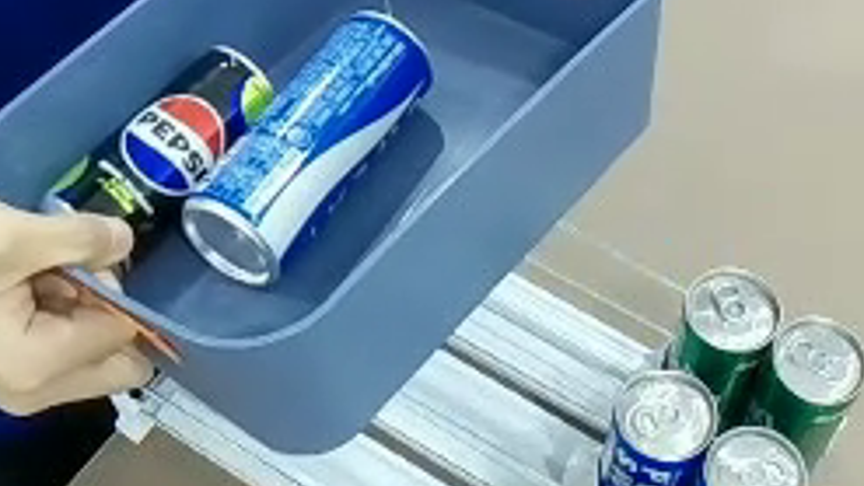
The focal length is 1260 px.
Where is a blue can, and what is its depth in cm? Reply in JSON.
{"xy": [320, 145], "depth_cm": 53.0}
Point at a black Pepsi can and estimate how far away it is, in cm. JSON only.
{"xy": [183, 131], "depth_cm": 53.9}
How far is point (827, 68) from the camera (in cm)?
89.3
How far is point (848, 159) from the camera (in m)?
0.85
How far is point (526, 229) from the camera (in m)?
0.56
